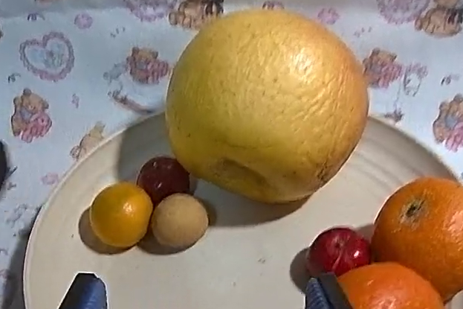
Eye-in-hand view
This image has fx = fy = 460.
1. To grab the small dark-red fruit at pixel (337, 249) from the side while staying clear of the tan small fruit at pixel (179, 220), approach from its right or left side, camera's view?
A) right B) left
A
2. If a caption for this image read 'the tan small fruit at pixel (179, 220) is on the left, the small dark-red fruit at pixel (337, 249) is on the right', would the caption contain an error?
A) no B) yes
A
